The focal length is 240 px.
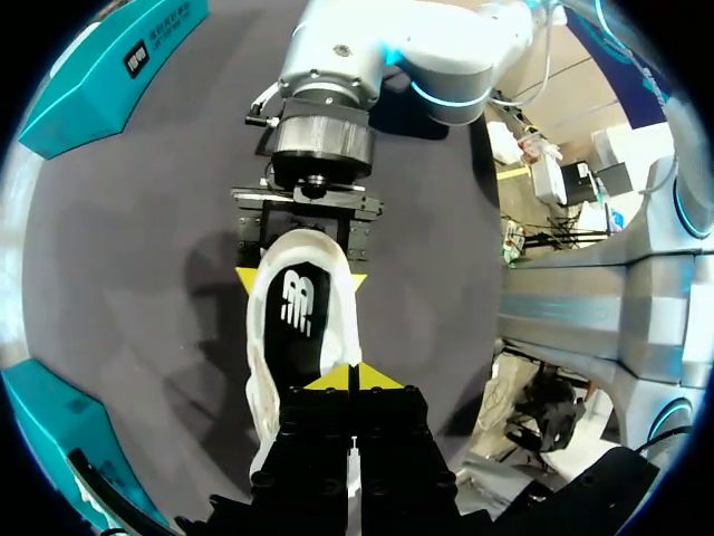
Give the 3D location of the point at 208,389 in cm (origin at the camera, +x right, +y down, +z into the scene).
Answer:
(-17.4, 13.7, 21.4)

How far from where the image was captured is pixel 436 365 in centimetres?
30.7

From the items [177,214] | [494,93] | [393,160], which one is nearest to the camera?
[177,214]

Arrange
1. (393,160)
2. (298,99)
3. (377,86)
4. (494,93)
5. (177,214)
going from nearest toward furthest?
(298,99)
(377,86)
(177,214)
(393,160)
(494,93)

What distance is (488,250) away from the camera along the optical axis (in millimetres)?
342

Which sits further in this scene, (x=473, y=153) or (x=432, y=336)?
(x=473, y=153)

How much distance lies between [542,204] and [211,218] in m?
2.519

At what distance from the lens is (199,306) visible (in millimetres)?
217

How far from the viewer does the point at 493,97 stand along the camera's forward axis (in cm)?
150.7

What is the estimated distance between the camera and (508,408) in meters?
1.482

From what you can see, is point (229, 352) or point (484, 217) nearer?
point (229, 352)

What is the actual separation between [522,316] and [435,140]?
532mm

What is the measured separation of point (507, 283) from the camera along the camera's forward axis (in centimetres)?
63.8

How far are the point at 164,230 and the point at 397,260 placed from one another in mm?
288

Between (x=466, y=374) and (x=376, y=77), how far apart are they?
1.345 ft

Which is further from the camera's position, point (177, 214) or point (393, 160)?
point (393, 160)

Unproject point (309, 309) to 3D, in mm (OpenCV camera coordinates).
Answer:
(-43, 34, 216)

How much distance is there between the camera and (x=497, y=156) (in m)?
1.375

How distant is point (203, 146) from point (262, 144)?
0.079 metres

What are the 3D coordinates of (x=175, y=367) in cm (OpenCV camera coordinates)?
(-21.2, 11.2, 20.2)

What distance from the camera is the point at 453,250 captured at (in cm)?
31.8

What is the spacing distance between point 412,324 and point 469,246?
5.89 inches

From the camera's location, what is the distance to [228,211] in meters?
0.229
